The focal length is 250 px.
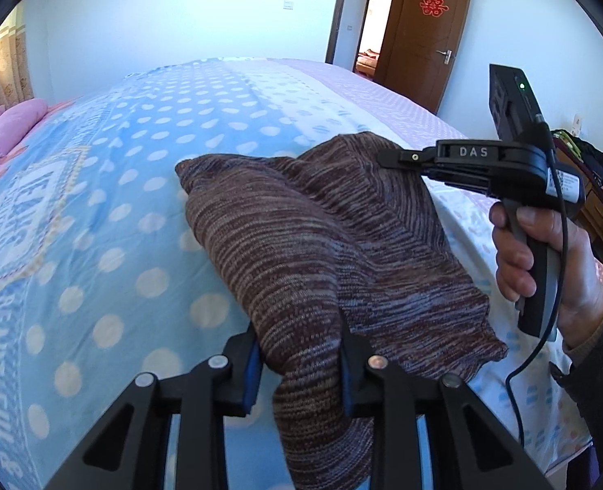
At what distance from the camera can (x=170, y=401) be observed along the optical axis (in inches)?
2.31

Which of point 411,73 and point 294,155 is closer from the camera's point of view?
point 294,155

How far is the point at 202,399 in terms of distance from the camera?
0.184 ft

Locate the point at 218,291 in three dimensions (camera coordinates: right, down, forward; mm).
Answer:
(-63, 36, 180)

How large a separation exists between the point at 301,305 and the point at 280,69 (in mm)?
935

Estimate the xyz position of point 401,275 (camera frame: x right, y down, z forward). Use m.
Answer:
(0.068, 0.020, 0.159)

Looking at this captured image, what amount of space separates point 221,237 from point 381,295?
0.326ft

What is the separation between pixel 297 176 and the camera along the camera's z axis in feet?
0.63

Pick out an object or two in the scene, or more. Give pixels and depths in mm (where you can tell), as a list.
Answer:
- cluttered dresser (589,185)
- brown door (423,42)
- blue polka-dot bedspread (101,226): 205 mm
- brown marled knit garment (304,242): 128 mm

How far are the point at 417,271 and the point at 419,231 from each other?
0.127 feet

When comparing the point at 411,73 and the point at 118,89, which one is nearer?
the point at 118,89

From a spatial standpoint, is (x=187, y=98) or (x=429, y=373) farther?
(x=187, y=98)

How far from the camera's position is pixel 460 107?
1.66 metres

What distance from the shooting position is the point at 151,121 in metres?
0.38

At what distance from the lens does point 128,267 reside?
0.18 m

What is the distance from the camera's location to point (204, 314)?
0.541 ft

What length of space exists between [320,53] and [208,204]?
243.1cm

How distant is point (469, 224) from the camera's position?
0.28 m
